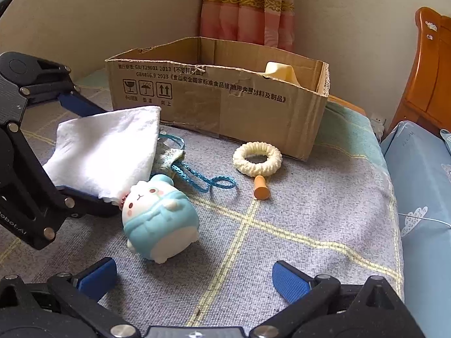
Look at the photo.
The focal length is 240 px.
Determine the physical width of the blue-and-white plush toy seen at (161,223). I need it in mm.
I'd put it at 43 mm.
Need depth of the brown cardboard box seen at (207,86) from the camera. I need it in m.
That's 0.219 m.
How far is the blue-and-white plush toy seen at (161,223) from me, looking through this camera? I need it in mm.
Approximately 133 mm.
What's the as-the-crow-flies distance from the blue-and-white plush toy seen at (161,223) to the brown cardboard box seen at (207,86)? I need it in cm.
About 15.7 cm.
